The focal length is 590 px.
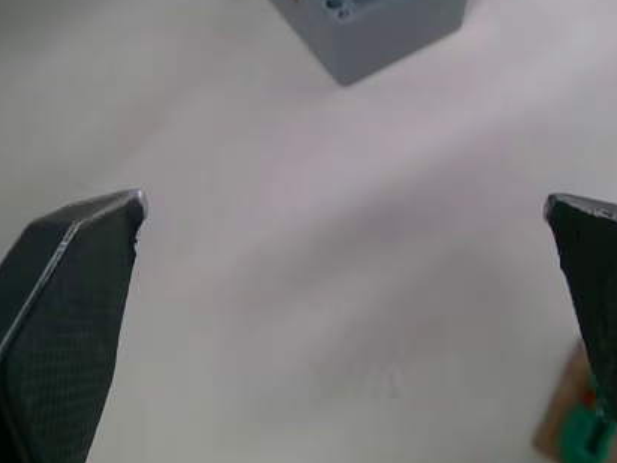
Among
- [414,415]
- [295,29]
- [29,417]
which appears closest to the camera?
[29,417]

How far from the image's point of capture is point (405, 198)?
231mm

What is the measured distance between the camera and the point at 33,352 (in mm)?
65

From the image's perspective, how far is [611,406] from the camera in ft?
0.28

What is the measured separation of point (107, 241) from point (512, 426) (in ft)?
0.50

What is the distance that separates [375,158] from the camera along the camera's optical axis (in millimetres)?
242

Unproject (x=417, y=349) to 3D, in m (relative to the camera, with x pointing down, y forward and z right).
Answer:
(0.040, 0.204, 0.037)

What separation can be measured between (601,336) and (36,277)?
0.08 metres

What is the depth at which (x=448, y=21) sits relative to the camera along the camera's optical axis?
0.26 metres

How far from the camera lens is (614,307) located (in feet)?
0.27

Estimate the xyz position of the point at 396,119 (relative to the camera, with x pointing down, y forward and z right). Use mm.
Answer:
(-48, 250, 38)

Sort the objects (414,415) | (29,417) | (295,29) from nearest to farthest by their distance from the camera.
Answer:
(29,417) < (414,415) < (295,29)

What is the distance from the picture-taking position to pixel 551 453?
0.610 feet

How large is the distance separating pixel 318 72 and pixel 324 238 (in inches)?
3.38

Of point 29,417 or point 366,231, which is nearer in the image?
point 29,417

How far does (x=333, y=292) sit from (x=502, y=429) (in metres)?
0.07

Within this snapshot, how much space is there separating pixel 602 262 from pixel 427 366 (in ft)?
0.40

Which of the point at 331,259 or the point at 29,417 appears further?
the point at 331,259

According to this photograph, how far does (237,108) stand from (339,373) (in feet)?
0.41

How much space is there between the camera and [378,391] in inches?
7.89

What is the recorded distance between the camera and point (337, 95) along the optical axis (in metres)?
0.26

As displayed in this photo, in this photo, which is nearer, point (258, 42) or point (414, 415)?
point (414, 415)

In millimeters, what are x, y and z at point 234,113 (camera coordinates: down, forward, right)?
(-54, 262, -34)
